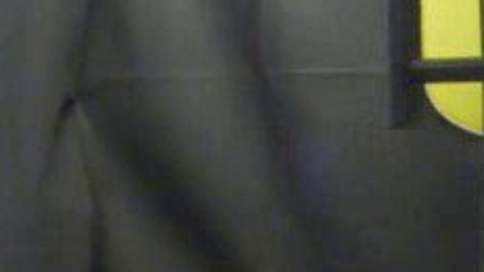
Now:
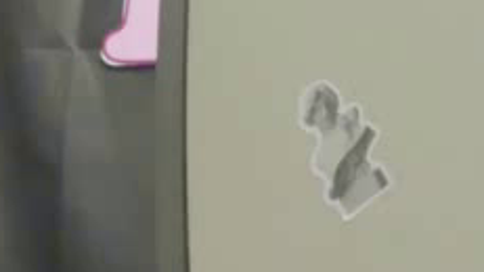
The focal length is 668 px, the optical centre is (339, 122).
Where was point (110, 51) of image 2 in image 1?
out of view
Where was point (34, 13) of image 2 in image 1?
out of view
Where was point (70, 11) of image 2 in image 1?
out of view
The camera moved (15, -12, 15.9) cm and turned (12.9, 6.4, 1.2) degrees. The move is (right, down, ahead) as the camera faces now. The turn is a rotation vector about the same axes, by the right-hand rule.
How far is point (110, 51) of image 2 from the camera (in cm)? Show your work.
In image 1: out of view, so can't triangulate
Depth by eye: about 95.2 cm
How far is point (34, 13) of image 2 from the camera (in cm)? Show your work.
In image 1: out of view, so can't triangulate
Depth by eye: about 99.1 cm
